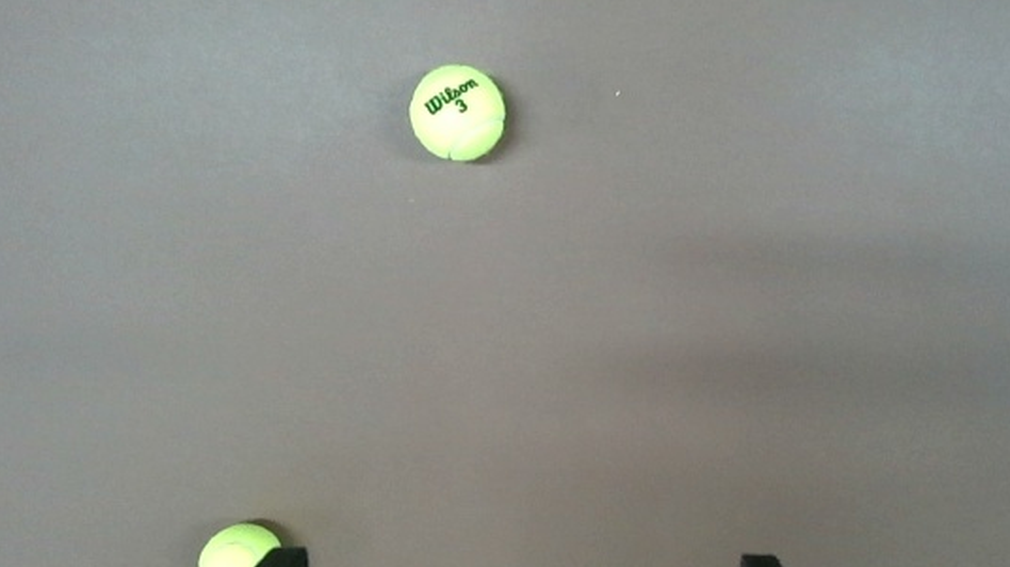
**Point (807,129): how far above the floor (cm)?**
0.0

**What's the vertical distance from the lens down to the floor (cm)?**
59.5

